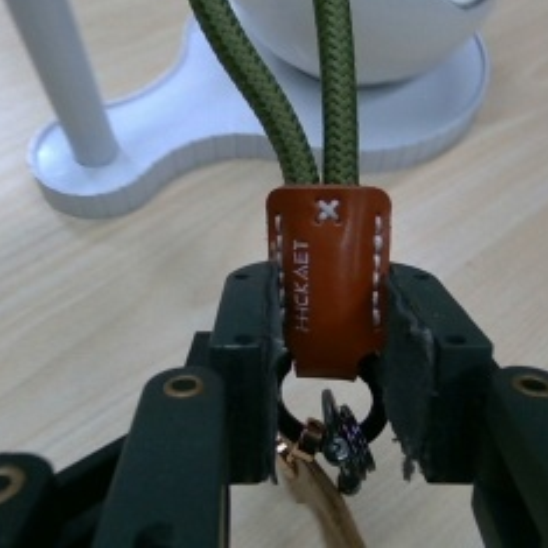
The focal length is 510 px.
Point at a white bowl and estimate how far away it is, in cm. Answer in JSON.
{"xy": [416, 24], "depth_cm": 20.1}
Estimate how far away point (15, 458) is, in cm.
6.2
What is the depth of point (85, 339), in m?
0.192
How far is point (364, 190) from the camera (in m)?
0.097
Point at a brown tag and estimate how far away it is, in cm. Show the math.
Location: (325, 220)
Edge pixels: (322, 375), (329, 184)
Size in the image = √((329 − 322)² + (375 − 184)²) = 191 px
Actual size ≈ 3.9 cm
Depth = focal length × actual size / size in the image = 510 × 3.9 / 191 = 10.4 cm
